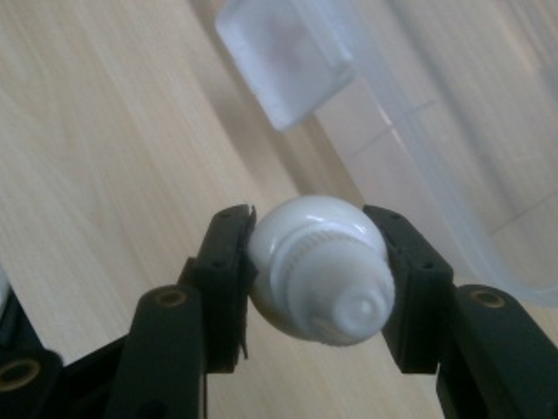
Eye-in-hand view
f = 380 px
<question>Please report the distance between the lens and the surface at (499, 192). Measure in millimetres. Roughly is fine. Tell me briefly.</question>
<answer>Roughly 262 mm.</answer>
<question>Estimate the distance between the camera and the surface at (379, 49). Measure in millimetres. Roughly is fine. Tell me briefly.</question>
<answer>Depth: 259 mm.</answer>
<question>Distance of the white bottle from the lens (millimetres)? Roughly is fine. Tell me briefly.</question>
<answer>Roughly 73 mm.</answer>
